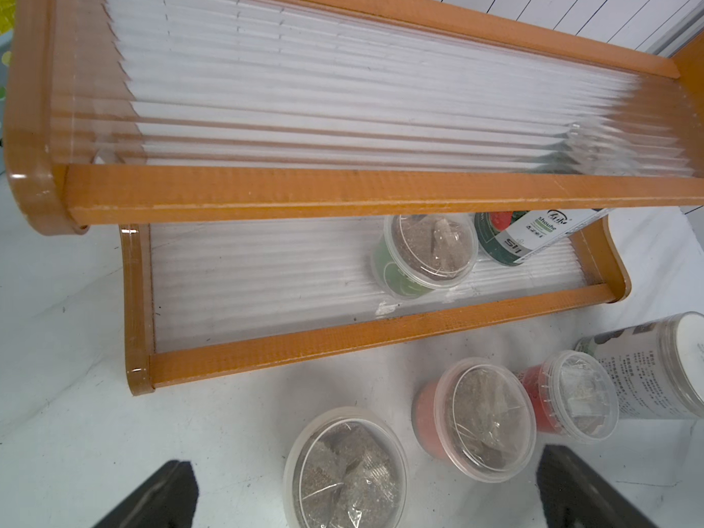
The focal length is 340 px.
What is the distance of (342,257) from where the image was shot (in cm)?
31.8

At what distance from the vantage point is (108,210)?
0.367 ft

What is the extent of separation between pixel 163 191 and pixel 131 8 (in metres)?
0.096

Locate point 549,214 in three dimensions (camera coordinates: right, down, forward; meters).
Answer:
(0.165, -0.038, 0.293)

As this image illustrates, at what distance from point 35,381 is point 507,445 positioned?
0.320 metres

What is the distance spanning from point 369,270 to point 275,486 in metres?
0.181

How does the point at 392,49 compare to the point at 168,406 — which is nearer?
the point at 392,49

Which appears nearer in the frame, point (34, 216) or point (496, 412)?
point (34, 216)

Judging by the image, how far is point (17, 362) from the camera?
21.0cm

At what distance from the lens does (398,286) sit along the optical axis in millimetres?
290

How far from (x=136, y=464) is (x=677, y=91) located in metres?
0.511

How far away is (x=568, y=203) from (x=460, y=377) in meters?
0.133

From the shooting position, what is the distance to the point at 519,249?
0.335 m

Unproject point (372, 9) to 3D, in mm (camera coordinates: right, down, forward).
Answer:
(12, -137, 203)

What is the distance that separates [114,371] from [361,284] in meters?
0.199

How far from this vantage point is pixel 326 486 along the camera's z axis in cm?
19.6

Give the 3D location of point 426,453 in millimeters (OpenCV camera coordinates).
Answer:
(62, 149, 285)

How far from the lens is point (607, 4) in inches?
22.36

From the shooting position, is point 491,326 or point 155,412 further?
point 491,326

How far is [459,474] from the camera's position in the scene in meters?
0.288

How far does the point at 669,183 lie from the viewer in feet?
0.816

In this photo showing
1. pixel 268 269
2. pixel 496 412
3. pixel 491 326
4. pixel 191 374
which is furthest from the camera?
pixel 491 326

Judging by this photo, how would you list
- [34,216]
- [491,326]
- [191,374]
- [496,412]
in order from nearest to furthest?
[34,216] → [191,374] → [496,412] → [491,326]
